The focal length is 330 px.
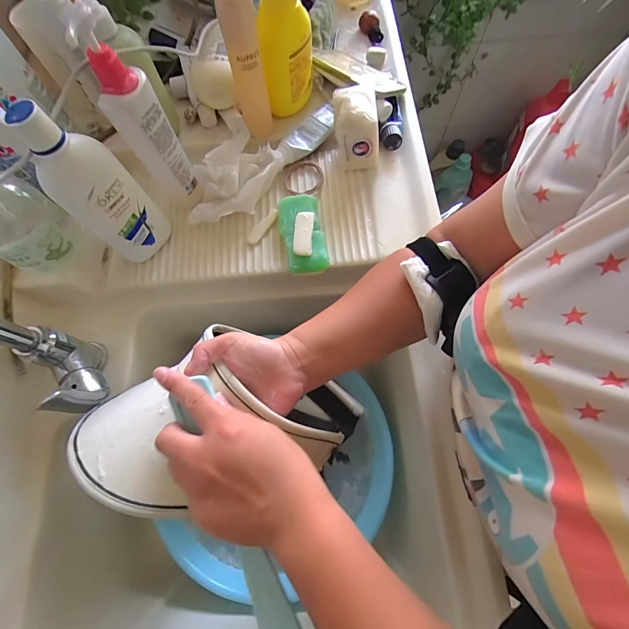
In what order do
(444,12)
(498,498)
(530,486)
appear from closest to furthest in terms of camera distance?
(530,486)
(498,498)
(444,12)

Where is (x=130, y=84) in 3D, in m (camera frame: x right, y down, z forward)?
(-0.183, -0.229, 0.332)

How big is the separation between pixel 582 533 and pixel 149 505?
292mm

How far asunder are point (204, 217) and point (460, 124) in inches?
53.90

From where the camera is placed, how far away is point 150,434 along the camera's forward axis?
0.950 ft

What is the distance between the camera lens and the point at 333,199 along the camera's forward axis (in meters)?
0.46

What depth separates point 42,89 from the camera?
16.49 inches

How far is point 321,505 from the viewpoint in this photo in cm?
22.3

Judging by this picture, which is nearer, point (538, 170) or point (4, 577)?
point (538, 170)

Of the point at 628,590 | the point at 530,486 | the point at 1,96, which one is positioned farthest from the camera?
the point at 1,96

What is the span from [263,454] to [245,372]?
7.8cm

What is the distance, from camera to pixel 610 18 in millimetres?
855

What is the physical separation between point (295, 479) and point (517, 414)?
14.7 cm

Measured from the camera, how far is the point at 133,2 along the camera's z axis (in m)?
0.59

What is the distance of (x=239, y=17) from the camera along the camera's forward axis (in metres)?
0.35

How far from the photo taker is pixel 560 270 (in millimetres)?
183

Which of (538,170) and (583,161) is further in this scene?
(538,170)

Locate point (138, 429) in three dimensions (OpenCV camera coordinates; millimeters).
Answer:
(-155, 100, 292)

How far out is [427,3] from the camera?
935 millimetres

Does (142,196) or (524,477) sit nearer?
(524,477)

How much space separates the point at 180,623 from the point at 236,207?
1.700 feet

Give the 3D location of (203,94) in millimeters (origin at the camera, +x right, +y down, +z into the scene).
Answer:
(-157, -310, 470)

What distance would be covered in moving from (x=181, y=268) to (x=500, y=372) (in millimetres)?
386
